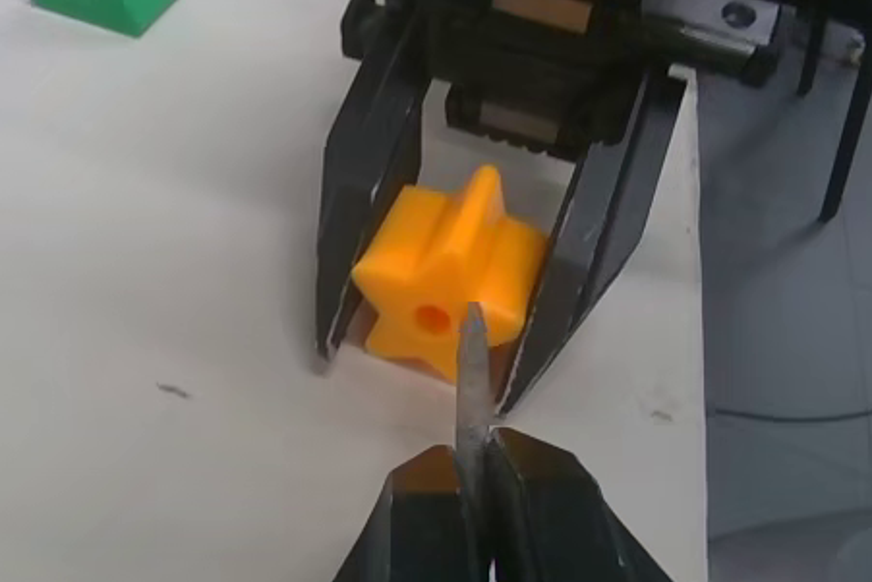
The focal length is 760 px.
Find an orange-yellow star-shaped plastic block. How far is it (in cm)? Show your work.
Location: (445, 291)
Edges: (398, 361), (501, 195)
Apparent span = √((501 − 398)² + (361 − 195)²) = 195 px
Real span ≈ 3.8 cm
Depth = focal length × real span ÷ apparent span = 760 × 3.8 ÷ 195 = 14.8 cm
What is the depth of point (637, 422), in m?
0.156
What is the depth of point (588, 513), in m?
0.074
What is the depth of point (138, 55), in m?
0.200
